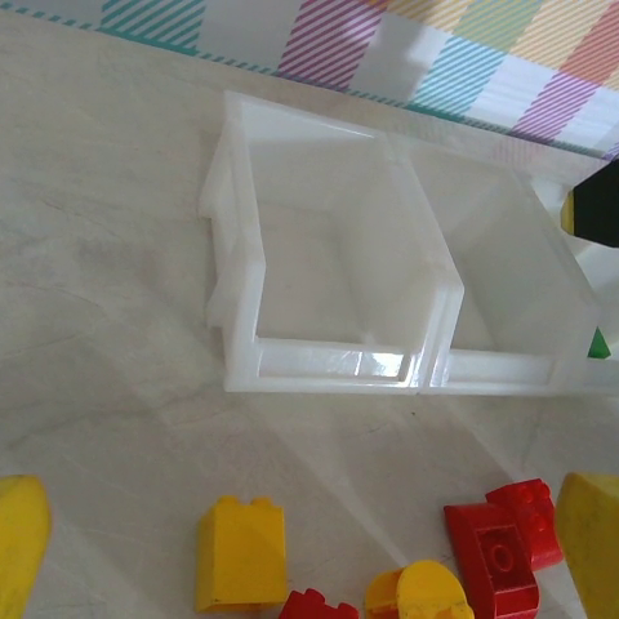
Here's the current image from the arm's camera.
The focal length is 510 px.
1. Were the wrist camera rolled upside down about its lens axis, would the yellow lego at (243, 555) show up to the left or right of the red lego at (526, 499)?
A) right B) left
A) right
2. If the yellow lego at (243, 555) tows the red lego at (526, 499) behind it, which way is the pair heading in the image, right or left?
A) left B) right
A) left
